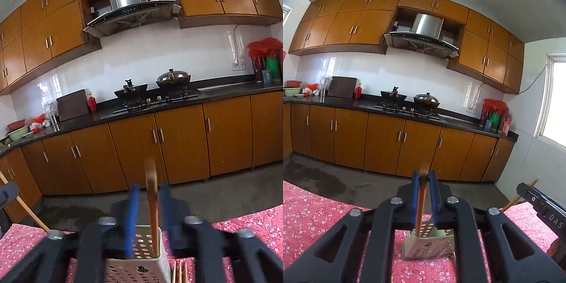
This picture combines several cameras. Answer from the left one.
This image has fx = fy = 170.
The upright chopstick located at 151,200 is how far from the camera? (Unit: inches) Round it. 5 in
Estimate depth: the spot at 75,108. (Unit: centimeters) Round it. 190 cm
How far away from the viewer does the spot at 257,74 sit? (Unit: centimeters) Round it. 143 cm
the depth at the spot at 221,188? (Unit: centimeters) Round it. 133 cm
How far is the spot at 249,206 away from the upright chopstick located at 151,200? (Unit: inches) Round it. 50 in
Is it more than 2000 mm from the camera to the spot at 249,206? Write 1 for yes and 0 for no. 0
